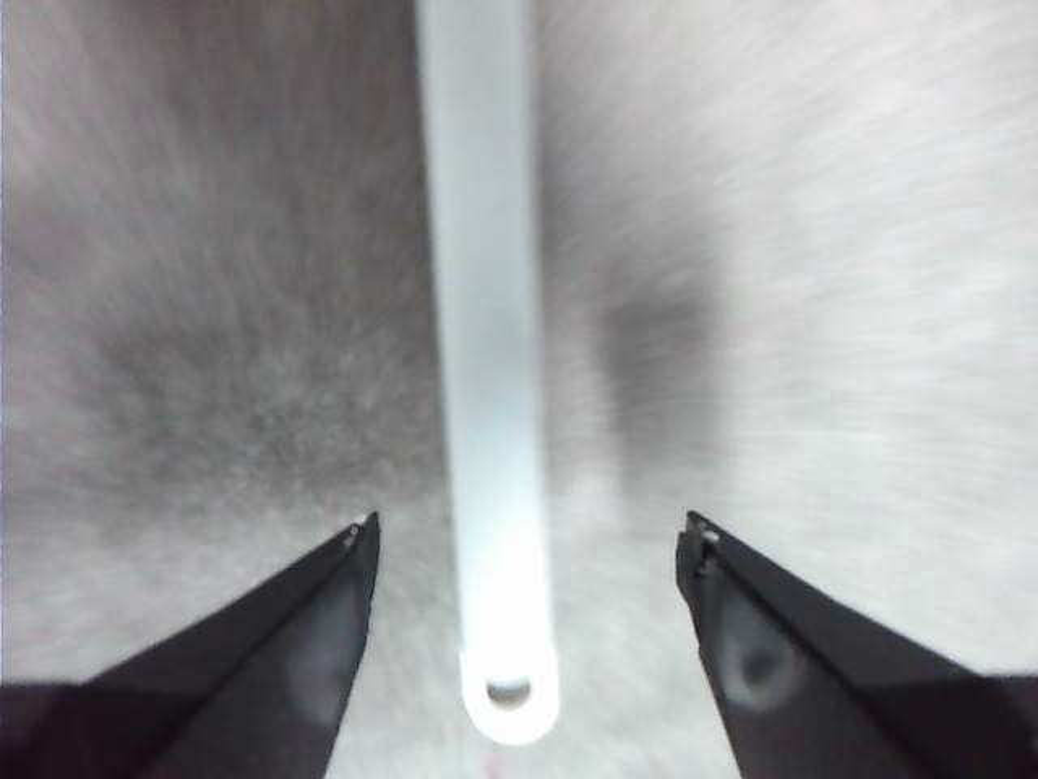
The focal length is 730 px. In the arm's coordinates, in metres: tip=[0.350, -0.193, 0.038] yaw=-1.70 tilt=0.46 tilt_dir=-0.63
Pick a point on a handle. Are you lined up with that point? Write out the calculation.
Handle: at (487, 374)
Going straight down, the gripper lands at: (502, 520)
Error right in the picture ≈ -0.004 m
Error up in the picture ≈ 0.032 m
Picture right, in the arm's axes = (cos(yaw), sin(yaw)) = (cos(-1.70), sin(-1.70)) = (-0.129, -0.992)
Picture up, in the arm's axes = (-sin(yaw), cos(yaw)) = (0.992, -0.129)
Move = error right · picture right + error up · picture up = -0.004 · (-0.129, -0.992) + 0.032 · (0.992, -0.129) = (0.032, 0.000) m
Goal = tip + move = (0.350, -0.193) + (0.032, 0.000) = (0.382, -0.193) m
Distance to move = √(0.032² + 0.000²) = 0.032 m
Lined up (within 0.02 m)? 0.032 ≥ 0.02, so no
